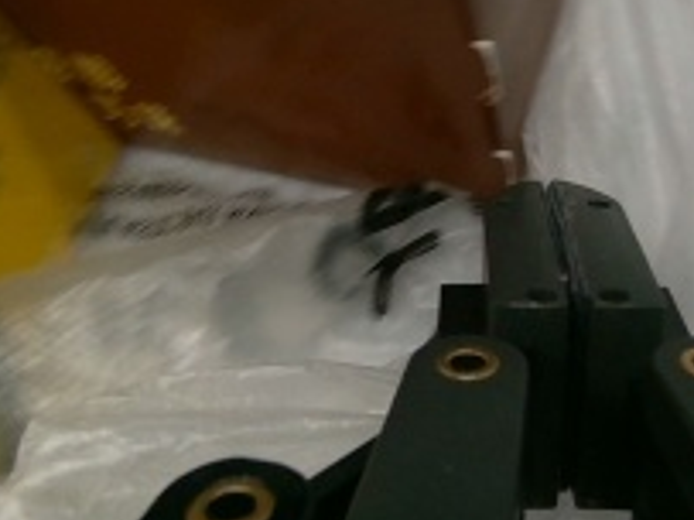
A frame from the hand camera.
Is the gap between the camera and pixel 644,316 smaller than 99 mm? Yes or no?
yes

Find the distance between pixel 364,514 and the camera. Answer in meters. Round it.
~0.06 m

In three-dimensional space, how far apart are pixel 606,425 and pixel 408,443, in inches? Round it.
~1 in

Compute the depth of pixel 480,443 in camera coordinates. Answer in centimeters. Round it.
~6 cm

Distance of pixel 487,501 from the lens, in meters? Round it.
~0.06 m

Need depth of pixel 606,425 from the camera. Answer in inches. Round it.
~3 in

